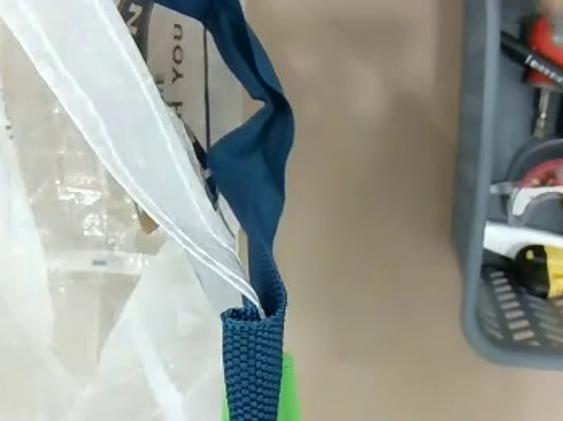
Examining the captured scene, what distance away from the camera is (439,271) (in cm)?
35.9

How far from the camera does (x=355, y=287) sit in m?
0.365

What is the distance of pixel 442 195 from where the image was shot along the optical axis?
35.3 centimetres

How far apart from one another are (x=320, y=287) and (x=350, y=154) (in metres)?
0.087

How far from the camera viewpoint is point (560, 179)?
31.6 centimetres

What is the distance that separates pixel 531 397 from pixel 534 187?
151 mm

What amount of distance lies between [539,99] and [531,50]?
32 mm

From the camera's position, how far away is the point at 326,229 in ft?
1.189

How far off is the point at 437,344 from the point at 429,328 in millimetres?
13

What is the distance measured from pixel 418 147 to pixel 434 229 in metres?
0.052

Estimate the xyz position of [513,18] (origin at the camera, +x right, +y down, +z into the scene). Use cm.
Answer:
(14.3, -11.9, 32.4)

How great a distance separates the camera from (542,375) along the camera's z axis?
360mm

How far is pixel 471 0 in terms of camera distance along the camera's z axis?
0.983ft

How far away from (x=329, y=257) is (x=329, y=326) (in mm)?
46

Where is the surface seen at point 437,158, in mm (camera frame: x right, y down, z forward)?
(97, -33, 350)

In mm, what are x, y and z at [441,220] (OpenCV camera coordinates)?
(100, 5, 355)

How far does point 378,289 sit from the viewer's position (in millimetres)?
364

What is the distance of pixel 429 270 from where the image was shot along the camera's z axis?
0.359 meters
